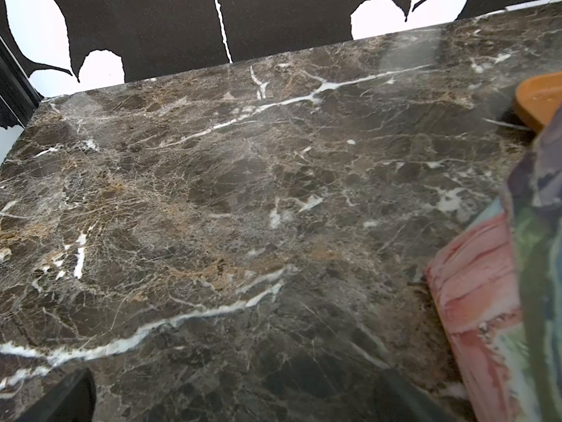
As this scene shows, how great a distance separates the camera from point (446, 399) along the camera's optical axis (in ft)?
0.48

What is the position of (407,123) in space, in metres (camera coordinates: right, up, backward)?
(0.102, 0.068, -0.270)

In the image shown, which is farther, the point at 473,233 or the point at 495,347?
the point at 473,233

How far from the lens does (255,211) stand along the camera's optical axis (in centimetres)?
21.5

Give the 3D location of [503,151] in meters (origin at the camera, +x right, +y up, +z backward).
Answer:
(0.156, 0.040, -0.246)

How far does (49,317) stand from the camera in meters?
0.16

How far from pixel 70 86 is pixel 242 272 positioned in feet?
1.25

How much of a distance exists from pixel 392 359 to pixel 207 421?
0.313 feet

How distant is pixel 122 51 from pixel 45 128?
136 millimetres

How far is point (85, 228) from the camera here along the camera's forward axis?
20.8 cm

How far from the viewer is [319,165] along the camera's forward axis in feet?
0.80

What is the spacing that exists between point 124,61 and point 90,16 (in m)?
0.06

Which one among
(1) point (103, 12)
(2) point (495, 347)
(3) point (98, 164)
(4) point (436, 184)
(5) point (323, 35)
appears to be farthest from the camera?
(5) point (323, 35)

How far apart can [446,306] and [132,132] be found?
29.3 centimetres

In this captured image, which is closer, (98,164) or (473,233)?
(473,233)

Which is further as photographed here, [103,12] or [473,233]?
[103,12]

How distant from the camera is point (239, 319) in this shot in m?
0.17

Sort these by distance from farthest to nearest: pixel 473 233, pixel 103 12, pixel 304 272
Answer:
1. pixel 103 12
2. pixel 304 272
3. pixel 473 233

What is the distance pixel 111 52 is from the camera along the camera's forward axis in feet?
1.15

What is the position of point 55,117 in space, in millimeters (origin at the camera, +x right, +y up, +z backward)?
(-274, 107, -311)

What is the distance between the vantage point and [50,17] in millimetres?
311

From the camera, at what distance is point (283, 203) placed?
22.0cm

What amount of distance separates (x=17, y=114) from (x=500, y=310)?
0.52m
